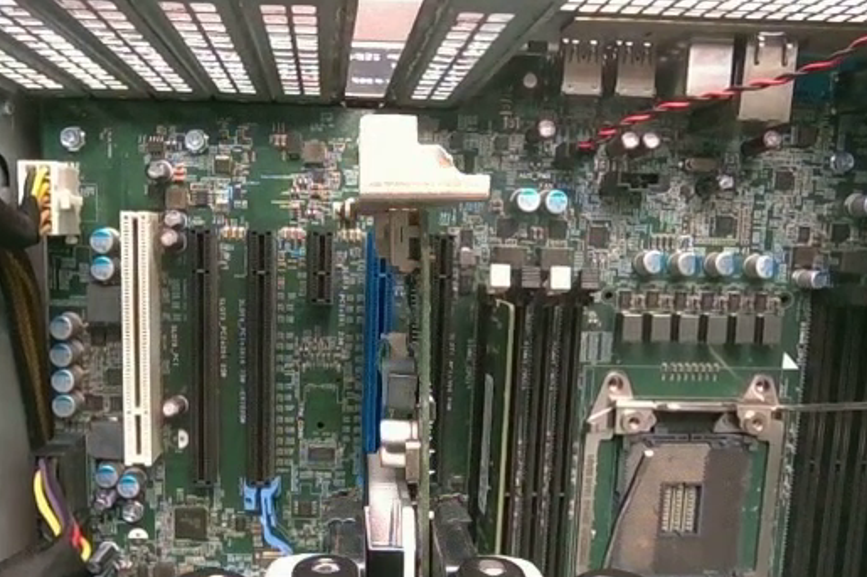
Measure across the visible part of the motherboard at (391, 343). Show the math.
Real size: about 27.1 cm
Edge pixels: (53, 333), (805, 356)
Apparent size = sqrt((805 - 53)^2 + (356 - 333)^2) = 752 px
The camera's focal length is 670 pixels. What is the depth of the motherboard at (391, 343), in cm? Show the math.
Distance = focal length * real size / apparent size = 670 * 27.1 / 752 = 24.1 cm
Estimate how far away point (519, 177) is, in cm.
23.2
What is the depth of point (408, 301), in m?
0.234
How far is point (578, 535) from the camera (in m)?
0.247
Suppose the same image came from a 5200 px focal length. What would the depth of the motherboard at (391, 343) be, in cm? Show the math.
Distance = focal length * real size / apparent size = 5200 * 27.1 / 752 = 187.4 cm
